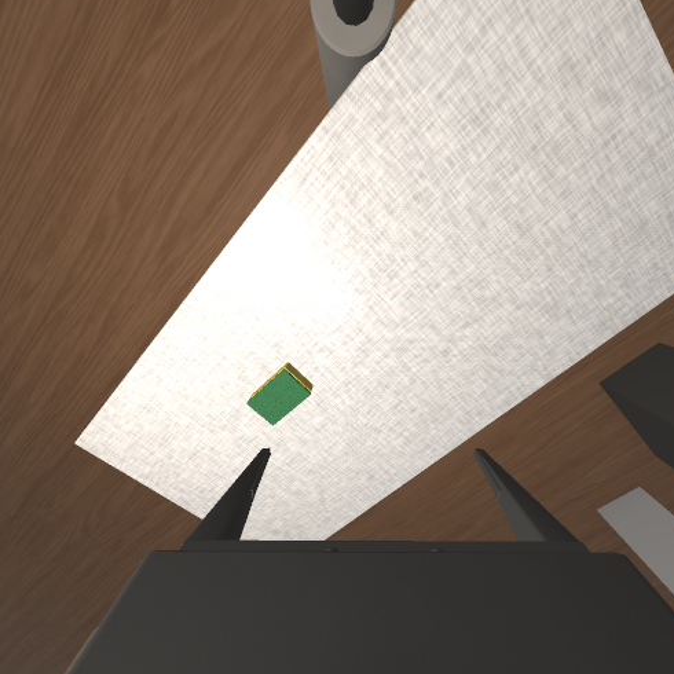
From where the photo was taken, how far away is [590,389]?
1083 millimetres

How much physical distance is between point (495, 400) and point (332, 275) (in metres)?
0.35

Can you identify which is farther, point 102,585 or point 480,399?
point 102,585

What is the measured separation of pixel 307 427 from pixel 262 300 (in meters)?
0.24

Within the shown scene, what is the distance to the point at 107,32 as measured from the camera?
833 millimetres

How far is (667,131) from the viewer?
0.31 meters

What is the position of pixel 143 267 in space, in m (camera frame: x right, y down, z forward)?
(-0.711, -0.253, 1.044)

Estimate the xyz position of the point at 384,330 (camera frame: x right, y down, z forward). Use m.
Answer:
(0.076, -0.008, 0.415)

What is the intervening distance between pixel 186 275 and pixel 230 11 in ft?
2.53

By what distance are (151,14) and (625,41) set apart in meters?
1.14

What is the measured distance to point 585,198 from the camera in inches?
13.35

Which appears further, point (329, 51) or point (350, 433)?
point (350, 433)

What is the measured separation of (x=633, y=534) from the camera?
1135 mm

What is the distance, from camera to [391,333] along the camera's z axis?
41.5 centimetres

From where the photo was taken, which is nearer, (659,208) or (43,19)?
(659,208)

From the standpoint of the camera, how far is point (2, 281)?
109.8cm

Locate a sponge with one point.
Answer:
(281, 394)

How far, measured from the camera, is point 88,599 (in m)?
1.76
